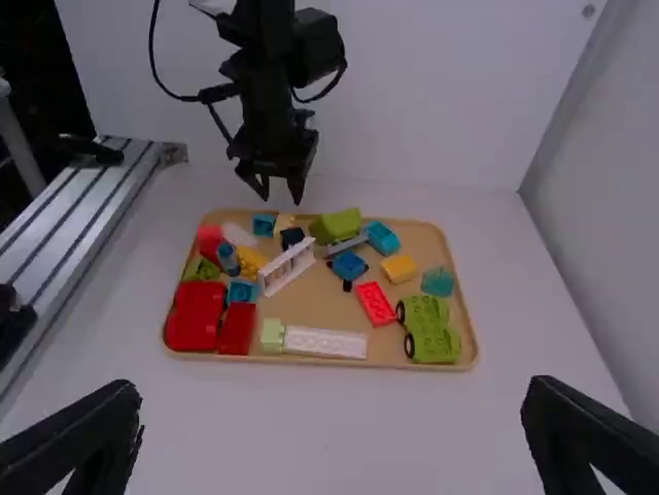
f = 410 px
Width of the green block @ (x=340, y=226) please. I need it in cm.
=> 3.7 cm.
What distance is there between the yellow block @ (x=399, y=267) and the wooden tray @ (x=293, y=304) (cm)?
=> 15.4 cm.
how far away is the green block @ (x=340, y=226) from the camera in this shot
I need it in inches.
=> 22.1 in.
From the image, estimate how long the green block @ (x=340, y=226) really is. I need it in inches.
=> 3.0 in.
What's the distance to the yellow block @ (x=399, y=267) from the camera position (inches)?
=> 22.1 in.
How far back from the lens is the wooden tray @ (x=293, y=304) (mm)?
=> 523 mm.
